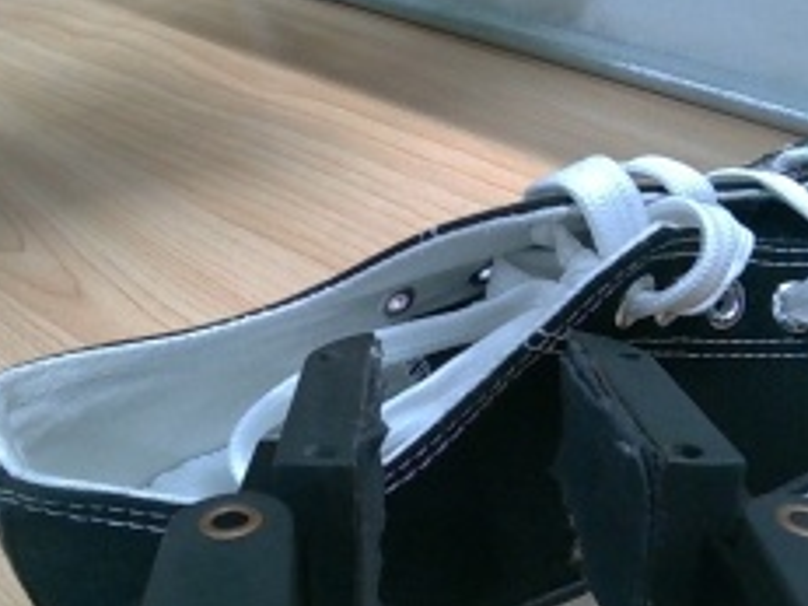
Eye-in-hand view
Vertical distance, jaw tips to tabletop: 0.074 m.
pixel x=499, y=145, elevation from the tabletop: 0.000 m.
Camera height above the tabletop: 0.163 m.
